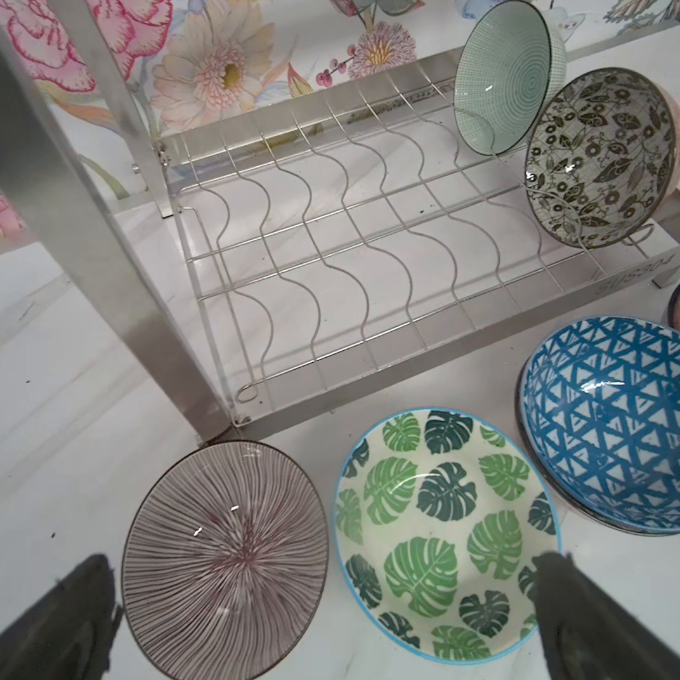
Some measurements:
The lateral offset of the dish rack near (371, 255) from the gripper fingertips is 48 millimetres to the right.
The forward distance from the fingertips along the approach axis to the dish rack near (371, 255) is 325 millimetres.
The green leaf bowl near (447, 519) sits 206 millimetres from the gripper's fingertips.
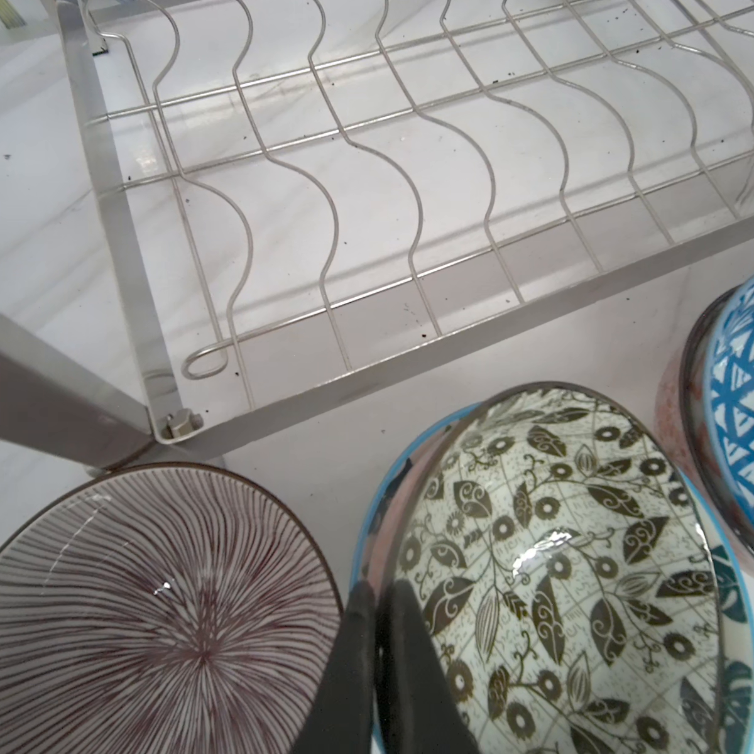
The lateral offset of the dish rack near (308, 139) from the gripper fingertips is 38 millimetres to the left.
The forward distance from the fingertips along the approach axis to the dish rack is 199 millimetres.
